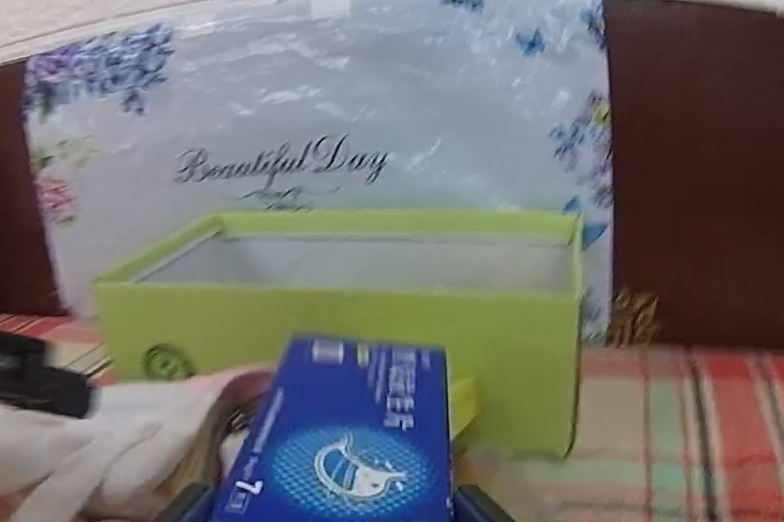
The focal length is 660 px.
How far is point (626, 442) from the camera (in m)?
0.329
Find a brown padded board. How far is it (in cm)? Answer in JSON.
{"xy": [750, 120], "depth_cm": 35.6}
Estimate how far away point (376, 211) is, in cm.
46.7
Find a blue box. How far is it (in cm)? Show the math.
Pixel: (336, 497)
Edges: (239, 455), (450, 482)
Span in pixels = √((450 - 239)² + (482 - 455)²) = 213 px
True span ≈ 4.4 cm
Distance = focal length · true span / span in pixels = 660 · 4.4 / 213 = 13.6 cm
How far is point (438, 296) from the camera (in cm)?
30.5
